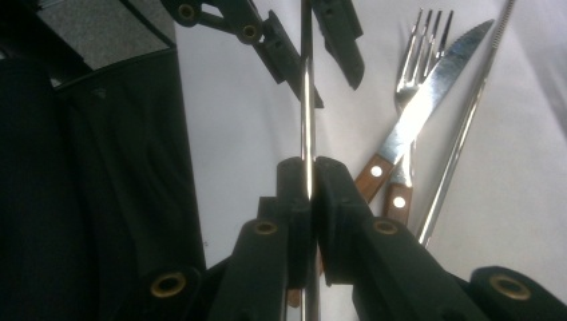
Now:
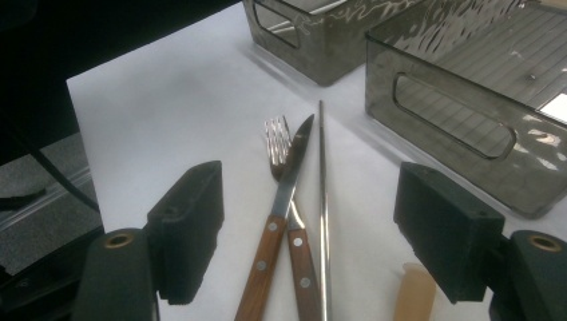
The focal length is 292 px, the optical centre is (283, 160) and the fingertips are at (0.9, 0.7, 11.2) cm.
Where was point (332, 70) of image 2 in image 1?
out of view
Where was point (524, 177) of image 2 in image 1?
out of view
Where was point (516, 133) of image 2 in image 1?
out of view
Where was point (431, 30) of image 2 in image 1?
out of view
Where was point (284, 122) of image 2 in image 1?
[447, 19]
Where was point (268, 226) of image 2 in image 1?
[370, 168]
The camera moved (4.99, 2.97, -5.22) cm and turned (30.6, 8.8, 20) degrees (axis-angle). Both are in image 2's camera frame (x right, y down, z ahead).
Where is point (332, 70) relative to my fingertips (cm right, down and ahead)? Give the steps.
In image 1: out of view, so can't triangulate
Estimated depth ≈ 29.0 cm
Right of the camera = (x − centre x) × depth ÷ focal length = (332 − 283) × 29.0 ÷ 292 = 4.9 cm
Down from the camera = (y − centre y) × depth ÷ focal length = (70 − 160) × 29.0 ÷ 292 = -8.9 cm
Offset = (right, down, depth) − fingertips = (4.9, -8.9, 29.0) − (0.9, 0.7, 11.2) = (4.0, -9.6, 17.8) cm
Between the fingers? no
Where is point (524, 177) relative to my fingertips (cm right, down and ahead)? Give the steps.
In image 1: out of view, so can't triangulate
Estimated depth ≈ 16.6 cm
Right of the camera ≈ 13.9 cm
Down from the camera ≈ 1.0 cm
Offset = (right, down, depth) − fingertips = (13.9, 1.0, 16.6) − (0.9, 0.7, 11.2) = (13.0, 0.3, 5.4) cm
Between the fingers? no
